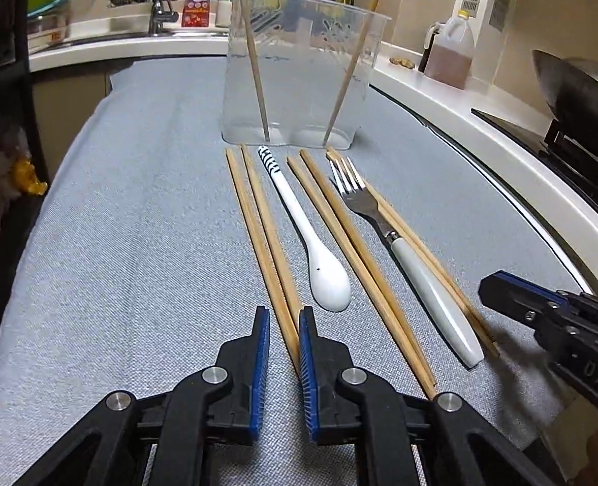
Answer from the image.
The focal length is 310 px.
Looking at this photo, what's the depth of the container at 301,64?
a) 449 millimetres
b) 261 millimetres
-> b) 261 millimetres
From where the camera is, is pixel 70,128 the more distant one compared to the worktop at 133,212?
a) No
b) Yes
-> b) Yes
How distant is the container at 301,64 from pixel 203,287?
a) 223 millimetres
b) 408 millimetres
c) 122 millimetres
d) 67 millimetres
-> a) 223 millimetres
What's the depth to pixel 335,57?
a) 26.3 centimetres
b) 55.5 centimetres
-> a) 26.3 centimetres
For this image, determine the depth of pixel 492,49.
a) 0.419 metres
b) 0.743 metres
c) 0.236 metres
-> b) 0.743 metres
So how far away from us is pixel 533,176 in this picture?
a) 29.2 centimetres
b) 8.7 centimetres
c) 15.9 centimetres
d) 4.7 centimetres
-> a) 29.2 centimetres
